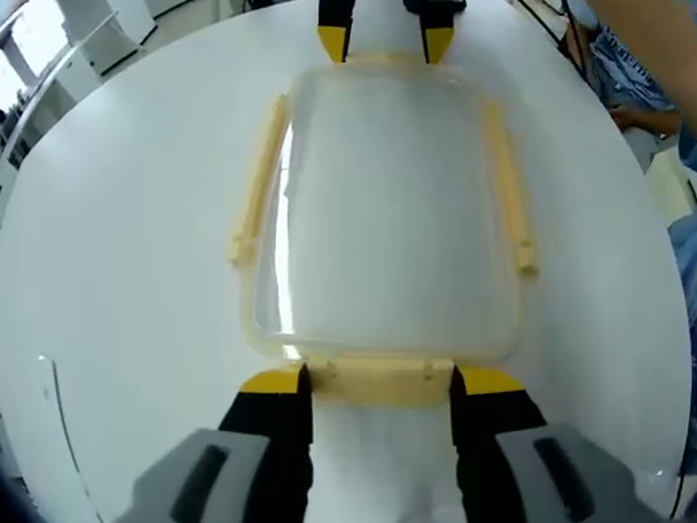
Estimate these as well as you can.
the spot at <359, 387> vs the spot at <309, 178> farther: The spot at <309, 178>.
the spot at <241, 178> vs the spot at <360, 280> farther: The spot at <241, 178>.
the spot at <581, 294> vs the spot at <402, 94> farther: The spot at <402, 94>.
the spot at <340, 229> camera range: 14.6cm.
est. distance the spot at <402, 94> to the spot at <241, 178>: 12.4cm.
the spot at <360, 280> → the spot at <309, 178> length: 6.7cm.
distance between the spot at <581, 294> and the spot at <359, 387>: 12.9cm.
